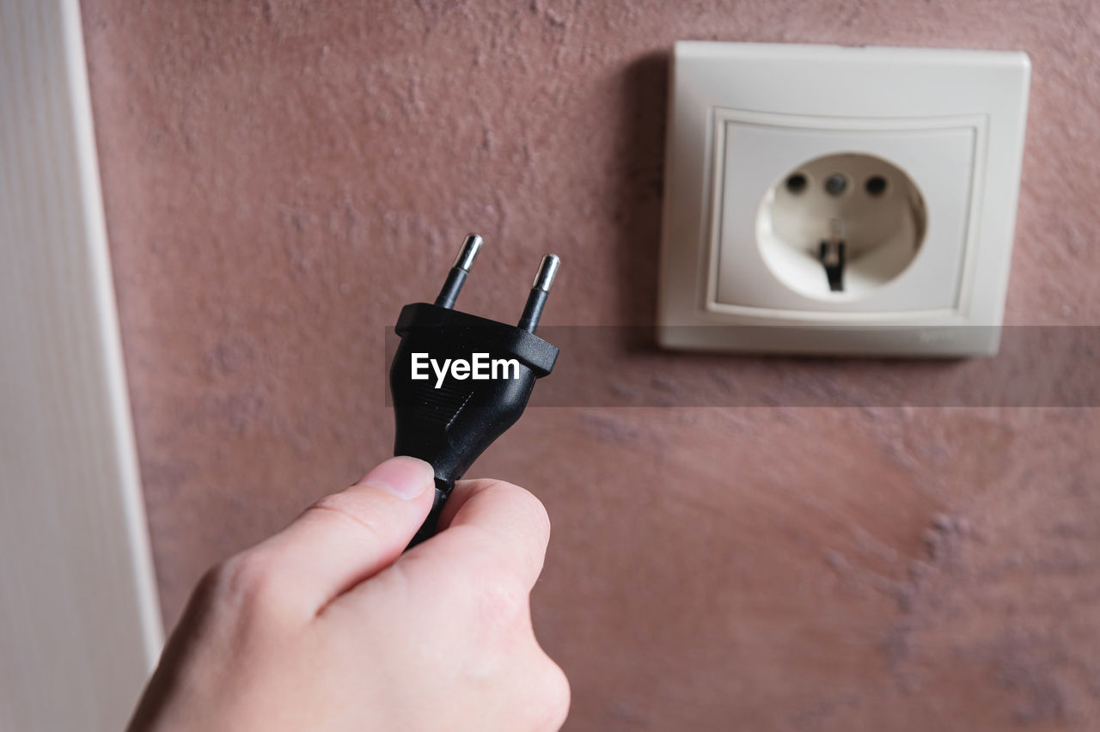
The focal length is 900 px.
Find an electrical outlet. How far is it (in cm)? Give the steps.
Position in the image: (840, 197)
Endpoints: (666, 220), (1018, 173)
Span in the image = √((1018 − 666)² + (220 − 173)²) = 355 px
Actual span ≈ 8.9 cm
Distance from the camera = focal length × actual span ÷ span in the image = 900 × 8.9 ÷ 355 = 22.6 cm
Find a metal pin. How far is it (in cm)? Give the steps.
Position in the image: (539, 294)
Endpoints: (525, 330), (553, 254)
Span in the image = √((553 − 525)² + (330 − 254)²) = 81 px
Actual span ≈ 1.6 cm
Distance from the camera = focal length × actual span ÷ span in the image = 900 × 1.6 ÷ 81 = 17.8 cm
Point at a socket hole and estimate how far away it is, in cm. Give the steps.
Position in the image: (841, 225)
Endpoints: (760, 250), (923, 204)
Span in the image = √((923 − 760)² + (250 − 204)²) = 169 px
Actual span ≈ 4.4 cm
Distance from the camera = focal length × actual span ÷ span in the image = 900 × 4.4 ÷ 169 = 23.4 cm
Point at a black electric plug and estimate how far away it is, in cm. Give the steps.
Position in the image: (462, 377)
Endpoints: (409, 544), (548, 254)
Span in the image = √((548 − 409)² + (544 − 254)²) = 322 px
Actual span ≈ 6.2 cm
Distance from the camera = focal length × actual span ÷ span in the image = 900 × 6.2 ÷ 322 = 17.3 cm
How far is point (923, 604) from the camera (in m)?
0.26
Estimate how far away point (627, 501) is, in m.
0.26
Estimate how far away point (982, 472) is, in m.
0.25
